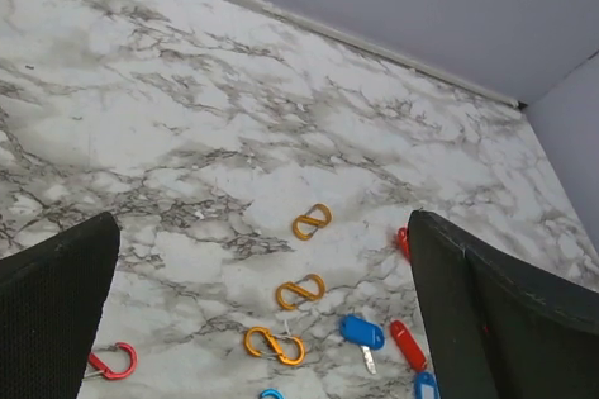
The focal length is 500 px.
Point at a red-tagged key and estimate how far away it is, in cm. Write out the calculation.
Position in the image: (399, 331)
Edges: (392, 322), (423, 368)
Size in the image = sqrt((423 - 392)^2 + (368 - 322)^2) = 55 px
Real size: about 4.7 cm
Distance from the camera = focal length * real size / size in the image = 500 * 4.7 / 55 = 42.7 cm
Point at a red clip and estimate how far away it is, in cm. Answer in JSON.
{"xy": [126, 347], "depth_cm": 32.2}
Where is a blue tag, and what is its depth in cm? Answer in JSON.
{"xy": [356, 331], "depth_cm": 42.5}
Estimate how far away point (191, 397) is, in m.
0.331
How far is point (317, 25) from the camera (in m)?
0.686
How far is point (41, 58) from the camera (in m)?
0.418
